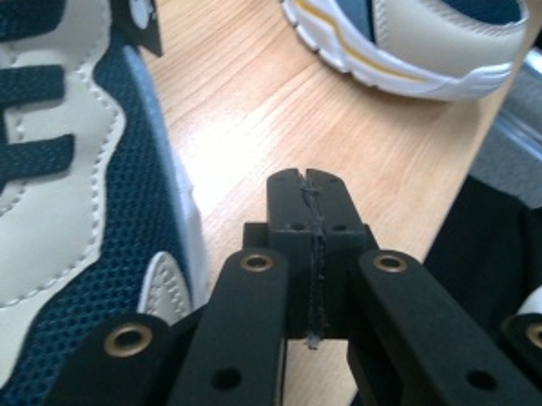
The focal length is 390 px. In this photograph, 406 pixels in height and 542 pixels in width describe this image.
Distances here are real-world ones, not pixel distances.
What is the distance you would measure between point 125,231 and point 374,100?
0.143m

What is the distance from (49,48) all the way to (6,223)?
1.38 inches

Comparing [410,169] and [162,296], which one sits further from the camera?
[410,169]

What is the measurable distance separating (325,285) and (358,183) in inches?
3.38

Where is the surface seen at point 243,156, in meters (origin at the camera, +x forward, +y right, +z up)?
(0.154, -0.011, 0.018)

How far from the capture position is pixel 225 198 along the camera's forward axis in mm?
144

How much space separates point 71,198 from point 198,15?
13.9 centimetres

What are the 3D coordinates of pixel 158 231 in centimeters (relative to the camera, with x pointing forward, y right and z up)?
(8.6, -2.5, -0.6)

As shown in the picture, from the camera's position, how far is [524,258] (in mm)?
278

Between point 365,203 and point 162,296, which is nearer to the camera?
point 162,296

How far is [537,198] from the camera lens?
1.094 meters

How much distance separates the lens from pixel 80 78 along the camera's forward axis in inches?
3.19

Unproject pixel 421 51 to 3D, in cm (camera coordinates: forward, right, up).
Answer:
(16.0, 6.2, 6.2)

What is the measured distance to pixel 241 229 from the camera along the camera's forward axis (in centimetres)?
13.9

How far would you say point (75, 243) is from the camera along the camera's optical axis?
74 mm

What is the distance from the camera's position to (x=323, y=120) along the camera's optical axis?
0.567 feet

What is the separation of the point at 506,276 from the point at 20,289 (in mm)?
289

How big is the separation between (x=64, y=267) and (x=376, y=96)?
159mm

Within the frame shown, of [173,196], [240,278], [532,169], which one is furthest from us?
[532,169]

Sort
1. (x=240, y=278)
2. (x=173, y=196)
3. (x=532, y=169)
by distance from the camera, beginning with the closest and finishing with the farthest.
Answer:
1. (x=240, y=278)
2. (x=173, y=196)
3. (x=532, y=169)

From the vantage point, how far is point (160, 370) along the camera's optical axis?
54 millimetres

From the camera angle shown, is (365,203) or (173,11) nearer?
(365,203)

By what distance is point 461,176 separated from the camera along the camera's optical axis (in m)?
0.179
